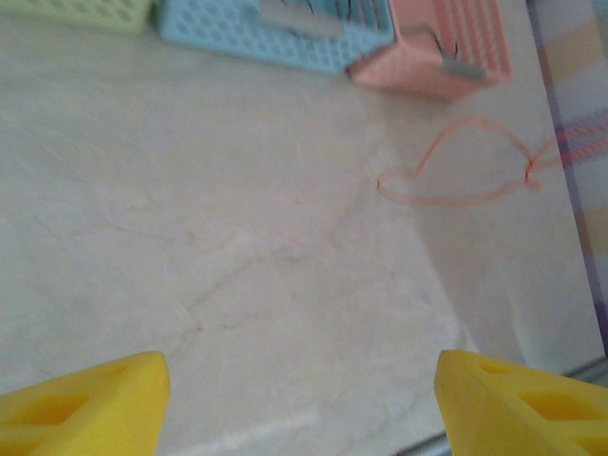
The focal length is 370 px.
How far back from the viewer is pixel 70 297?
25.1cm

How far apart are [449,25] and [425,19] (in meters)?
0.04

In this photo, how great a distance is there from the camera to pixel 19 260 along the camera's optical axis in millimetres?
241

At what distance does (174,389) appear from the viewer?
0.27 m

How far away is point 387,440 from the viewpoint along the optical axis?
0.36 metres

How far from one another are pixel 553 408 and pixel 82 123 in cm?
31.3

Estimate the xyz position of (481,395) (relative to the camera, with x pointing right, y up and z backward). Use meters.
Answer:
(0.036, -0.032, -0.072)

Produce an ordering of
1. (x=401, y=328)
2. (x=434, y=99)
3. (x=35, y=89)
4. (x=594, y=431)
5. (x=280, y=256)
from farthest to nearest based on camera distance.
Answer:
1. (x=434, y=99)
2. (x=401, y=328)
3. (x=280, y=256)
4. (x=35, y=89)
5. (x=594, y=431)

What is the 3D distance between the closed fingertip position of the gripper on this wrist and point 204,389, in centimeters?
22.3

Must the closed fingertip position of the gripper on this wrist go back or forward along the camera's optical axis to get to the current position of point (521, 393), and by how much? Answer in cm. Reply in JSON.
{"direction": "back", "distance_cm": 2.4}

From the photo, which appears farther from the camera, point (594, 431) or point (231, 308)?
point (231, 308)

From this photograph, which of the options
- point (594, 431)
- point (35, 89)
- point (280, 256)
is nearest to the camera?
point (594, 431)

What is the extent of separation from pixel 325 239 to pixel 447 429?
0.28 meters

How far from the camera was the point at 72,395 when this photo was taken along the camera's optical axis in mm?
70

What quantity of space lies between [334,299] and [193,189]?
0.17m

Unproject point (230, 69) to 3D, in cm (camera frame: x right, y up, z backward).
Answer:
(-6.4, 15.0, -34.8)

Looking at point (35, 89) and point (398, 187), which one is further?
point (398, 187)

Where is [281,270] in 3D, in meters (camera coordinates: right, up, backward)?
(-0.015, -0.037, -0.337)

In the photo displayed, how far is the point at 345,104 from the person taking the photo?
1.364ft

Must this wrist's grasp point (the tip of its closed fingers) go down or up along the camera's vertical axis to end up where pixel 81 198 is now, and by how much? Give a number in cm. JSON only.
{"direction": "up", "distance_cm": 5.8}

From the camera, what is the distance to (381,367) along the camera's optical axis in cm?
37.5

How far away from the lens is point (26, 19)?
0.27 m

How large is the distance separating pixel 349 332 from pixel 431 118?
1.008 ft

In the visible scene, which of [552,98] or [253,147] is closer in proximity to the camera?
[253,147]

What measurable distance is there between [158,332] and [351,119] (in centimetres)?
29.4

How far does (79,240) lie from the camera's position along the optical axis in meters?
0.26

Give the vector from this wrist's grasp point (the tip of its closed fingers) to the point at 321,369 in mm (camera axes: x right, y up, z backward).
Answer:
(20, -92, -247)
